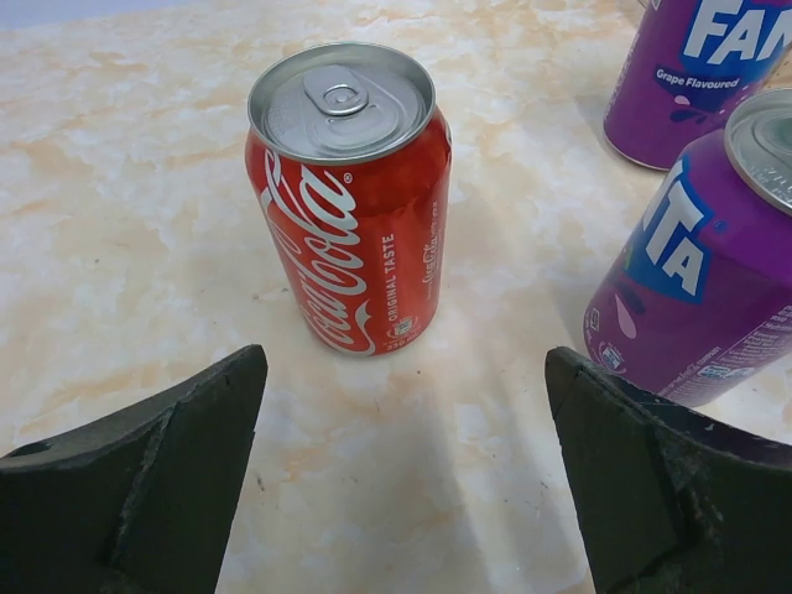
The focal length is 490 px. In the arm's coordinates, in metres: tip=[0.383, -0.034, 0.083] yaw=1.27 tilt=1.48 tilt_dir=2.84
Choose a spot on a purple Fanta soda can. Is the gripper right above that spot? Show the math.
Purple Fanta soda can: pixel (702, 55)
Going straight down, the gripper lands at: (414, 431)
Offset right in the picture ≈ 0.134 m
Offset up in the picture ≈ 0.143 m
Picture right, in the arm's axes = (cos(yaw), sin(yaw)) = (cos(1.27), sin(1.27)) = (0.296, 0.955)
Picture up, in the arm's axes = (-sin(yaw), cos(yaw)) = (-0.955, 0.296)
Move = offset right * picture right + offset up * picture up = 0.134 * (0.296, 0.955) + 0.143 * (-0.955, 0.296) = (-0.097, 0.170) m
Goal = tip + move = (0.383, -0.034) + (-0.097, 0.170) = (0.286, 0.136) m
Distance to move = sqrt((-0.097)^2 + 0.170^2) = 0.196 m
Lined up (within 0.02 m)? 0.196 >= 0.02, so no
